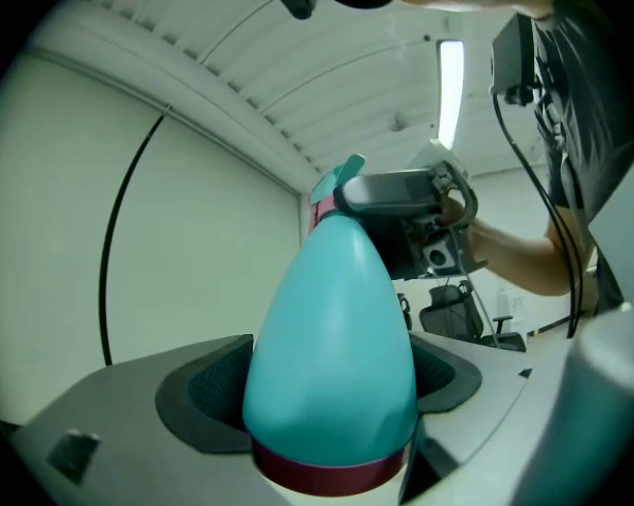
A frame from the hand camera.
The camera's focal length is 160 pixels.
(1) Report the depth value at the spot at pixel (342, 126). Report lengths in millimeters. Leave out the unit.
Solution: 1480
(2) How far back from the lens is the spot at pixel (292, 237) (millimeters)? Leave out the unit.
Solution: 1890
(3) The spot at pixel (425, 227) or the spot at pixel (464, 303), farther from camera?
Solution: spot at pixel (464, 303)
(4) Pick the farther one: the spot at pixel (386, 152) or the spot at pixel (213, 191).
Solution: spot at pixel (386, 152)
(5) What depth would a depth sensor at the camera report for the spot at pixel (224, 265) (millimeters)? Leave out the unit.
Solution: 1078
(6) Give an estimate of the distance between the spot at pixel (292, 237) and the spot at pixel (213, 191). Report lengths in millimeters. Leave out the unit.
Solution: 993
